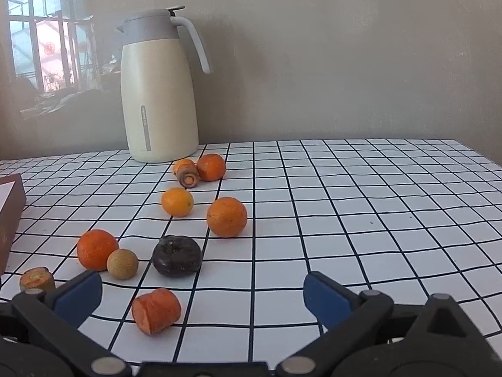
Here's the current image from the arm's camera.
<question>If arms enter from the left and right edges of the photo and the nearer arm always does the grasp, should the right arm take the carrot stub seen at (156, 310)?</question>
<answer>no</answer>
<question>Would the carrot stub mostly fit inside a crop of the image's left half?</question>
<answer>yes</answer>
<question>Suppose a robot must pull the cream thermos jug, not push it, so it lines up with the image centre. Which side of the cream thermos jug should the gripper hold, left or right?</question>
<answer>right</answer>
